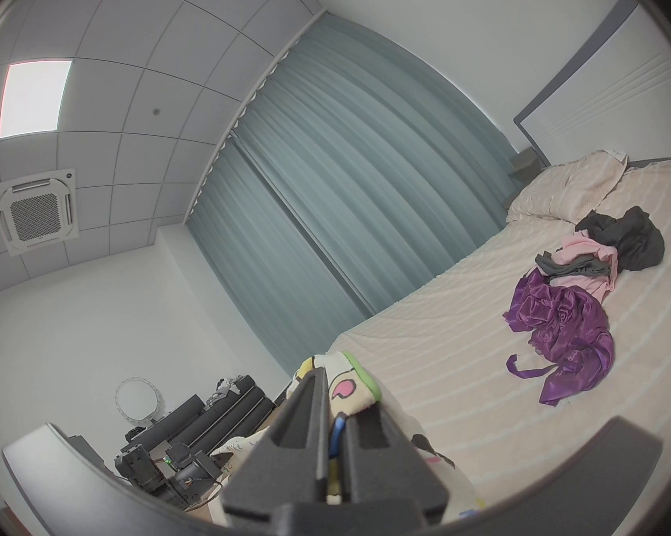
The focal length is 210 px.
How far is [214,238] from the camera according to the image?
245.7cm

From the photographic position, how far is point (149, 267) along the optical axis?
227.8 cm

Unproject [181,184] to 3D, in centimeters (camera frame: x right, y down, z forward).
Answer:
(-196.3, -106.4, 210.2)

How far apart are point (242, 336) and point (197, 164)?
226.3 cm

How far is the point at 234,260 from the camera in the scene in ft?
7.777

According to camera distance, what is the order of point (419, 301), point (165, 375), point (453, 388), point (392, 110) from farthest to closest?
point (165, 375)
point (392, 110)
point (419, 301)
point (453, 388)

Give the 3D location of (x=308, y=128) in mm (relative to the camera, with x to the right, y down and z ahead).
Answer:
(-229, -1248, 1607)

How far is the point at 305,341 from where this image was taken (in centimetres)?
220.3

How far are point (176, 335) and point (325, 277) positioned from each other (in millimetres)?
2080

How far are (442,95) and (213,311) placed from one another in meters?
3.244

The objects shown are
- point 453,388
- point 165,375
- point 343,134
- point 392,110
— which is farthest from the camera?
point 165,375

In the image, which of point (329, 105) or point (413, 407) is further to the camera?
point (329, 105)

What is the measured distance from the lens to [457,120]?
1.176 m

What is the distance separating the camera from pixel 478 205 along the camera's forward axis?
1.270 m

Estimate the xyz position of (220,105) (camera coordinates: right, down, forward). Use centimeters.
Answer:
(-119.3, -170.3, 159.7)

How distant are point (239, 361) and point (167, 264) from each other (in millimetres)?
1709

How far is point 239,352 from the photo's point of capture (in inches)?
89.78

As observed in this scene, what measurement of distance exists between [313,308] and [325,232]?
0.776 m

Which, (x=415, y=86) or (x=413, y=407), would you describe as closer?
(x=413, y=407)

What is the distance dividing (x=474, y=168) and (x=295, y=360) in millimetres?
2635

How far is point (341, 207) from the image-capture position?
5.527ft

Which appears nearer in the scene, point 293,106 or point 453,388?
point 453,388

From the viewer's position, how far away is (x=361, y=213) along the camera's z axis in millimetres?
1630
